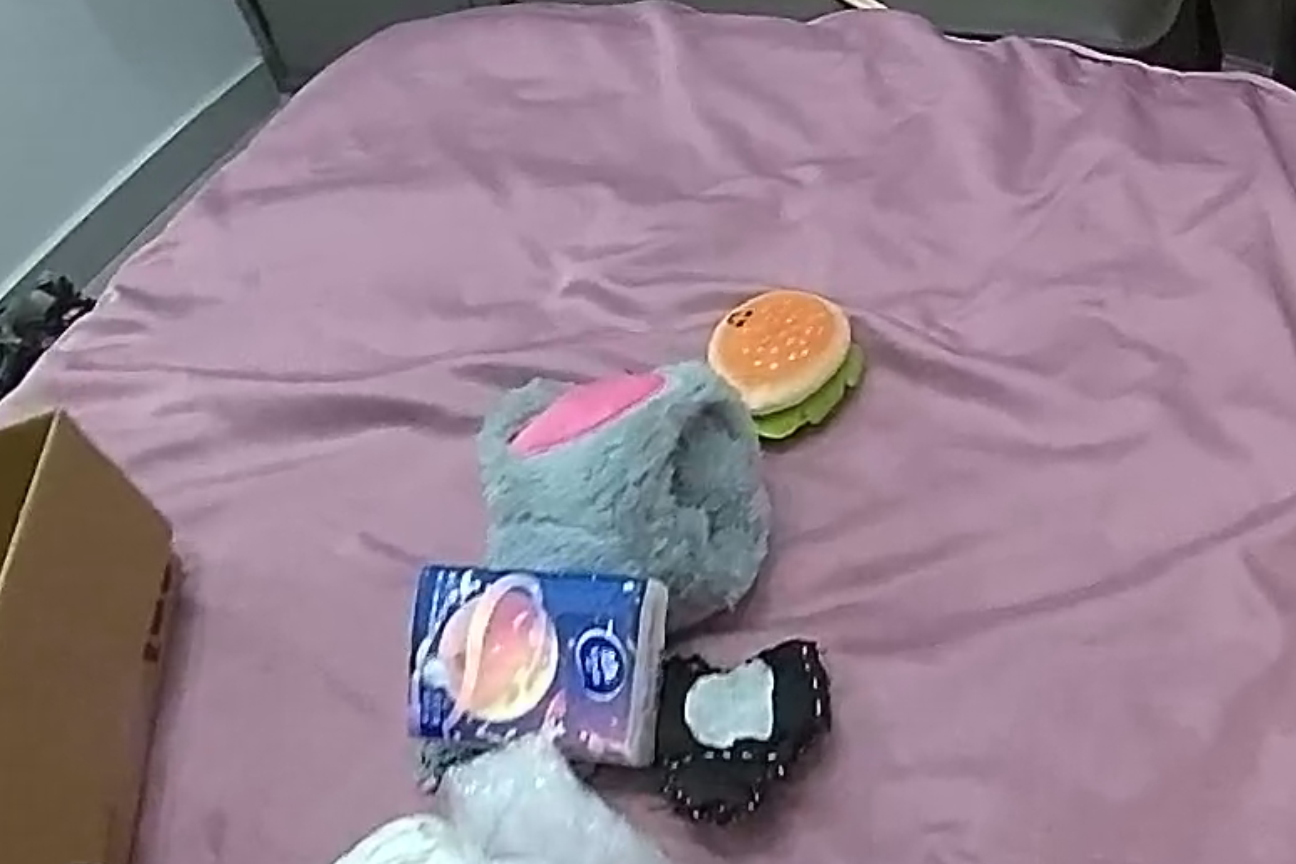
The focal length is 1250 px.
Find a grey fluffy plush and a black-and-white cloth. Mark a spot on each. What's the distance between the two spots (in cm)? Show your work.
Grey fluffy plush: at (633, 486), depth ≈ 36.0 cm
Black-and-white cloth: at (742, 720), depth ≈ 34.4 cm
Difference in the image plane ≈ 7.2 cm
Depth difference = 36.0 − 34.4 = 1.6 cm
Total distance = √(difference in the image plane² + depth difference²) = √(7.2² + 1.6²) = 7.4 cm
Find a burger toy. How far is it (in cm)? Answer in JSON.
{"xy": [784, 352], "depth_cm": 43.3}
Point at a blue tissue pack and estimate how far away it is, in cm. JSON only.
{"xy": [533, 662], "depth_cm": 35.8}
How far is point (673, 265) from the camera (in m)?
0.517
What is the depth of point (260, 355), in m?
0.580
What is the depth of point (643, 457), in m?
0.363
